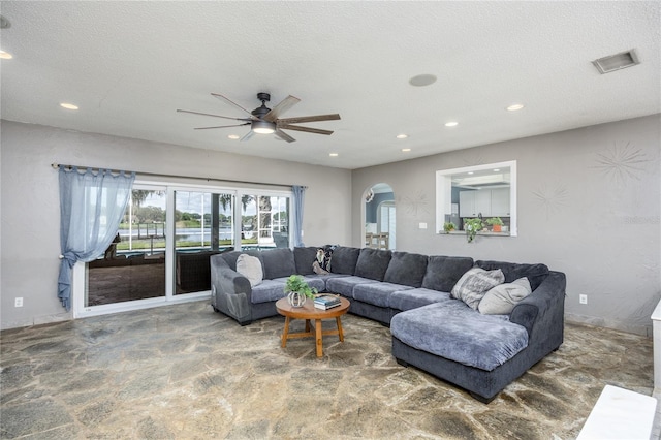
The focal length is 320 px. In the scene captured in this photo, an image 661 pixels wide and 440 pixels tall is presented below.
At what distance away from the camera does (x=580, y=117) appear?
3.89 m

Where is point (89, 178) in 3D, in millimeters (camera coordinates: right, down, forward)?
(-3392, -588, 4547)

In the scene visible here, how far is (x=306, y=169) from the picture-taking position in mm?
7023

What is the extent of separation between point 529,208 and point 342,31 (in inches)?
161

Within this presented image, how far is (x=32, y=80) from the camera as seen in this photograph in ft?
9.55

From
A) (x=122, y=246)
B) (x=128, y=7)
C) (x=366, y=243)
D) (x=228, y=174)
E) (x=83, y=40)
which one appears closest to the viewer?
(x=128, y=7)

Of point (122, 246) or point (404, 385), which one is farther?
point (122, 246)

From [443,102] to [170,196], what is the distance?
433 centimetres

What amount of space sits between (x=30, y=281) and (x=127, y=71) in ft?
10.9

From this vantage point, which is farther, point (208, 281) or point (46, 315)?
point (208, 281)

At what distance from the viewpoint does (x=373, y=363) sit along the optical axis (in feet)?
10.1

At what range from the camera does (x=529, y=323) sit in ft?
8.70

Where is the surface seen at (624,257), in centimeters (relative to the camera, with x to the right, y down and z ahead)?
(363, 47, 399)

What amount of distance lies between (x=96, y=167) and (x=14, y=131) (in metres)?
0.92

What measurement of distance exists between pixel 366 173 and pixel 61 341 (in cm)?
601

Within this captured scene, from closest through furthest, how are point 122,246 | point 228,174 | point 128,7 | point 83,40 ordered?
point 128,7 → point 83,40 → point 122,246 → point 228,174

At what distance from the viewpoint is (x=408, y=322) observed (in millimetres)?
2908

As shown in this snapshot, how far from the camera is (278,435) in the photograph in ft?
6.70

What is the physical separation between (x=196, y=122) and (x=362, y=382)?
3569mm

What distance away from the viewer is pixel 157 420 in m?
2.19

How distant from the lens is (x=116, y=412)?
229cm

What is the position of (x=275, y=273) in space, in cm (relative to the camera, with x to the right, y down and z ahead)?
(-88, 85, 514)
